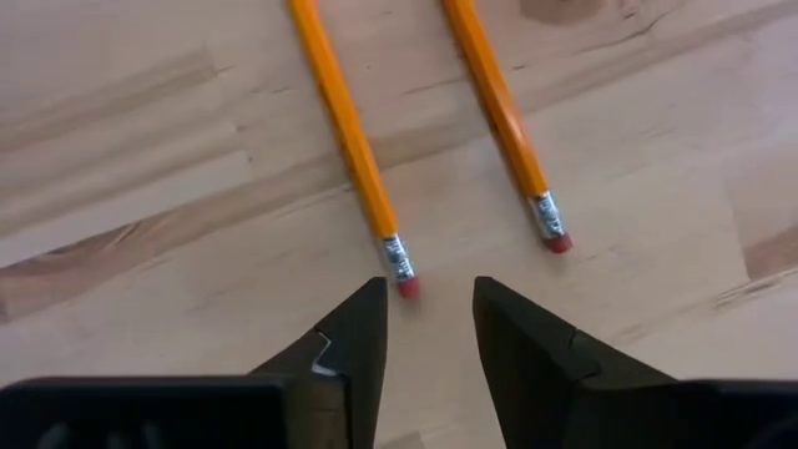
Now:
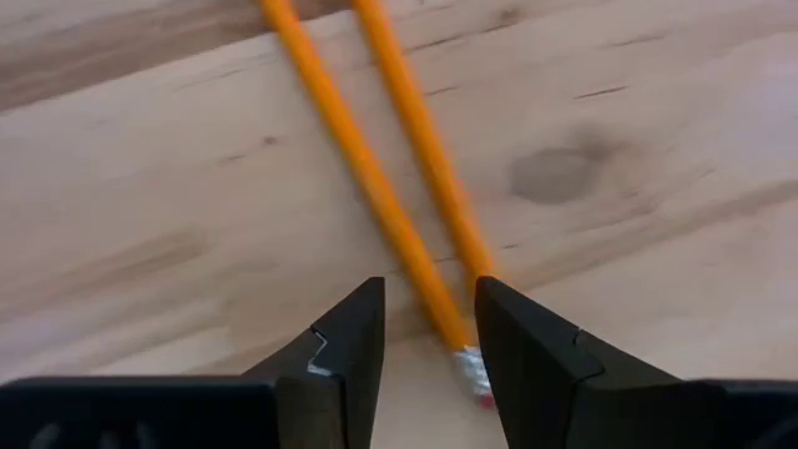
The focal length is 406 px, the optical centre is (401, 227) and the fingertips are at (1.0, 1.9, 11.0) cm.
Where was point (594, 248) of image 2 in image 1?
[598, 69]
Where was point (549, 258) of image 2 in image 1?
[557, 79]
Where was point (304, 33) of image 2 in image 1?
out of view
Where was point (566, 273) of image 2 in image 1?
[573, 94]
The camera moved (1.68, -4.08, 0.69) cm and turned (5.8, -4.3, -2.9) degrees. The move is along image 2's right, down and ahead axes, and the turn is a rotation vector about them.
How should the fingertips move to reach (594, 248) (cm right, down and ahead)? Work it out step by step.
Same point in image 1: (598, 69)
Lens distortion: small
Without the rotation = (598, 69) rotated by (-5.8, 4.3, 2.9) degrees = (637, 120)
Disparity in y = 120 - 248 = -128 px
Pixels from centre = 120 - 227 = -107 px
Depth = (focal length · move down - pixels from centre · move ahead) / disparity = (406 · (-4.08) - (-107) · 0.69) / (-128) = (-1656.48 - (-73.83)) / (-128) = -1582.65 / (-128) = 12.4 cm
Right of the camera = (x - centre x) · depth / focal length = (594 - 401) · 12.4 / 406 = 5.9 cm
Down from the camera = (y - centre y) · depth / focal length = (248 - 227) · 12.4 / 406 = 0.6 cm
From the fingertips = (right, down, depth) - fingertips = (5.9, 0.6, 12.4) - (1.0, 1.9, 11.0) = (4.9, -1.3, 1.4) cm
Between the fingers? no
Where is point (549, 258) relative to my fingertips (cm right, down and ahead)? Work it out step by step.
Same point in image 1: (557, 79)
Lens distortion: small
Without the rotation = (557, 79) rotated by (-5.8, 4.3, 2.9) degrees = (594, 129)
Disparity in y = 129 - 258 = -129 px
Pixels from centre = 129 - 227 = -98 px
Depth = (focal length · move down - pixels from centre · move ahead) / disparity = (406 · (-4.08) - (-98) · 0.69) / (-129) = (-1656.48 - (-67.62)) / (-129) = -1588.86 / (-129) = 12.3 cm
Right of the camera = (x - centre x) · depth / focal length = (549 - 401) · 12.3 / 406 = 4.5 cm
Down from the camera = (y - centre y) · depth / focal length = (258 - 227) · 12.3 / 406 = 0.9 cm
From the fingertips = (right, down, depth) - fingertips = (4.5, 0.9, 12.3) - (1.0, 1.9, 11.0) = (3.5, -1.0, 1.3) cm
Between the fingers? no
